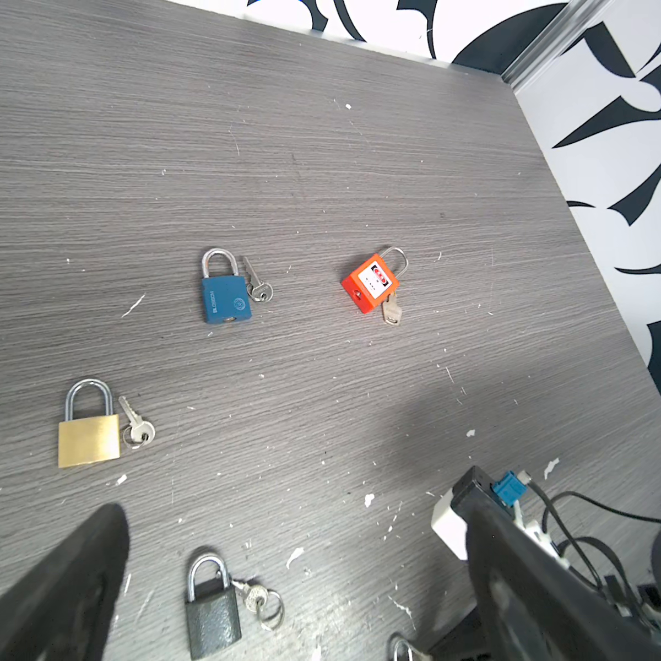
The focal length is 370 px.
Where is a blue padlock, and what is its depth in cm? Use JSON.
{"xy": [226, 299], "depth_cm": 30.5}
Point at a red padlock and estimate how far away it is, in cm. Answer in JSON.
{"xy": [373, 281], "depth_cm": 36.5}
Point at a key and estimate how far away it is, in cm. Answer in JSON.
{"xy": [137, 434], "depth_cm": 25.9}
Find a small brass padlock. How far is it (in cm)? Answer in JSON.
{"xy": [90, 439], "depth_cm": 24.1}
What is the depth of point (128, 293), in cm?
29.0
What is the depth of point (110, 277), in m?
0.288
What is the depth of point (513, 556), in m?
0.078
